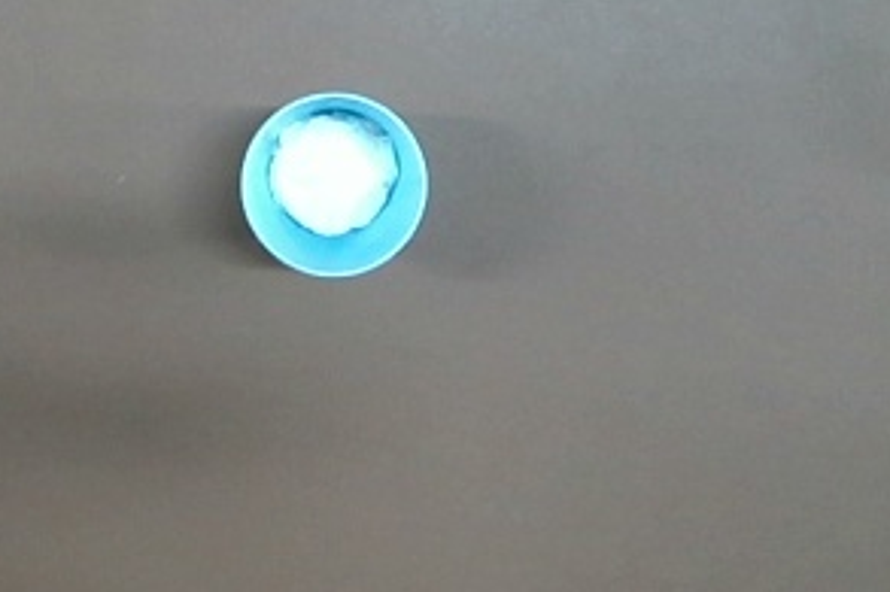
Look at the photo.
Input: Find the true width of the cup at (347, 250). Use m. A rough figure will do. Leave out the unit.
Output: 0.08
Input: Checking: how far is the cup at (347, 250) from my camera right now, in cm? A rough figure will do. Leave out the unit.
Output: 54
